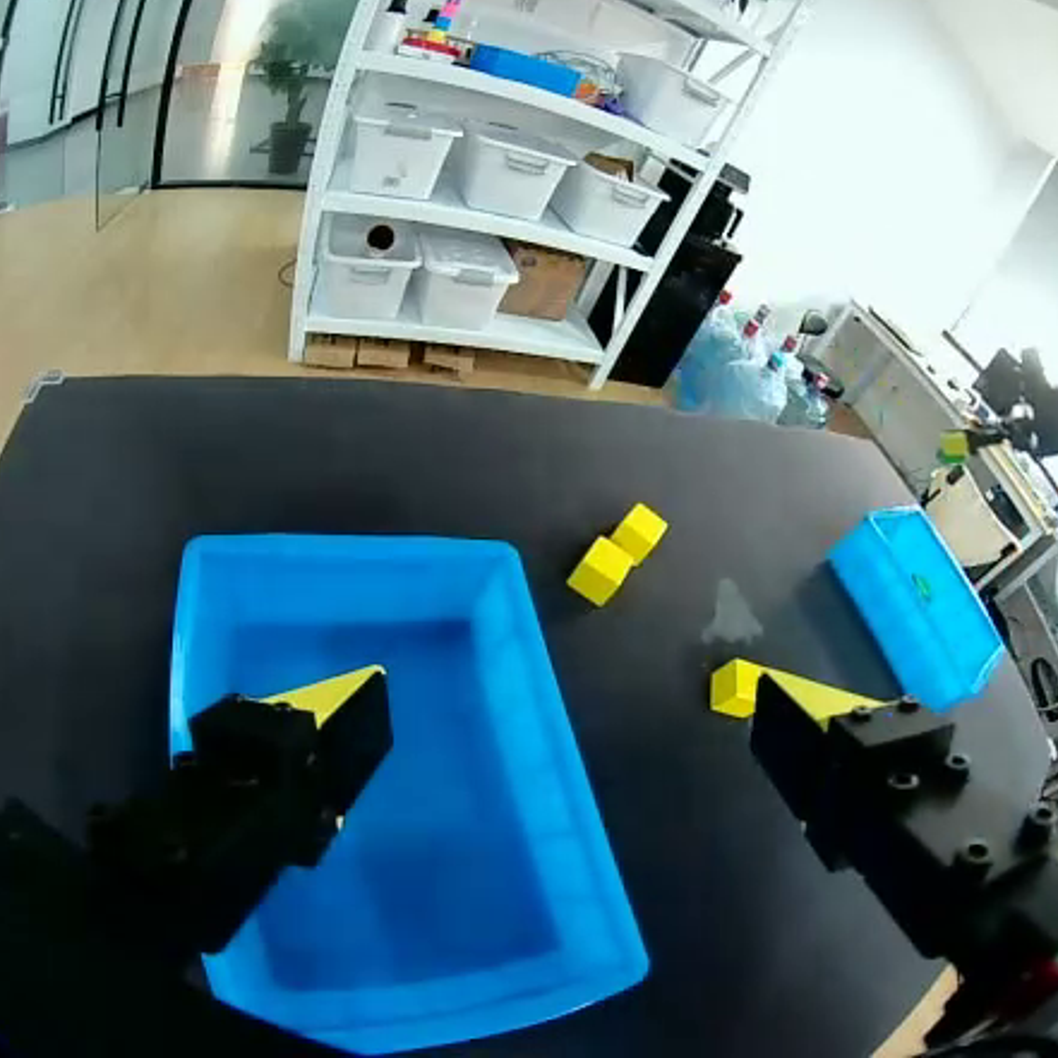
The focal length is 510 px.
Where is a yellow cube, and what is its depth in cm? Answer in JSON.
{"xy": [603, 567], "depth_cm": 33.5}
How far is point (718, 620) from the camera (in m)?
0.38
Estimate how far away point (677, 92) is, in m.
1.07
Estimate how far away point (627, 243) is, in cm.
150.9
